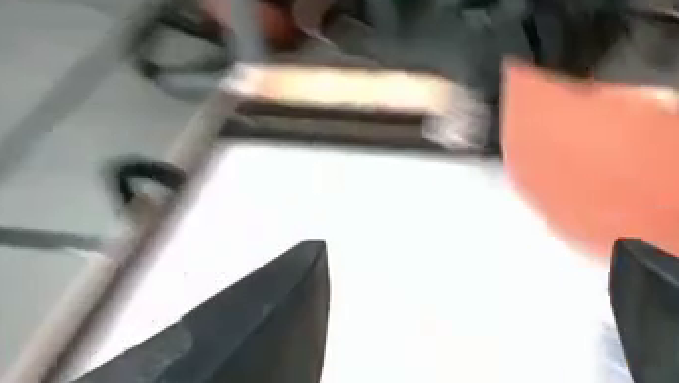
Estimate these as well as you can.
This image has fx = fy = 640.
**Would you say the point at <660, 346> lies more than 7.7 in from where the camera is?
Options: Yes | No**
No

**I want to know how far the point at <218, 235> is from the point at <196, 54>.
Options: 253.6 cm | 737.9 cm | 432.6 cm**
253.6 cm

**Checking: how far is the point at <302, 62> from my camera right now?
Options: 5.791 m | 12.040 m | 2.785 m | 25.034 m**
2.785 m

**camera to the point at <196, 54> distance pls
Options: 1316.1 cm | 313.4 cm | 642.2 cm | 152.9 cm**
313.4 cm

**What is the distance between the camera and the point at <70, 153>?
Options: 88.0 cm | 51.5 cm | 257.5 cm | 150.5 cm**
257.5 cm

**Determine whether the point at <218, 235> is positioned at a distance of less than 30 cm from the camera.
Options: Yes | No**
No

